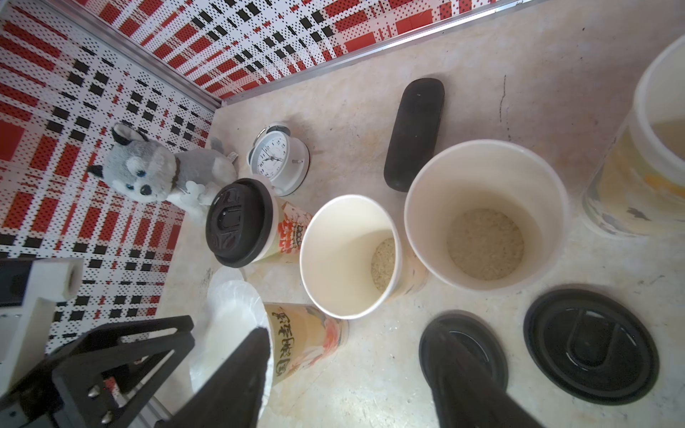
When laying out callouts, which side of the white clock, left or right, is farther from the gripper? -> left
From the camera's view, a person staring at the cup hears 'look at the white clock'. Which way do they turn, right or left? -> left
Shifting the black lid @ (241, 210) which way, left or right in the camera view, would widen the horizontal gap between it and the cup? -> left
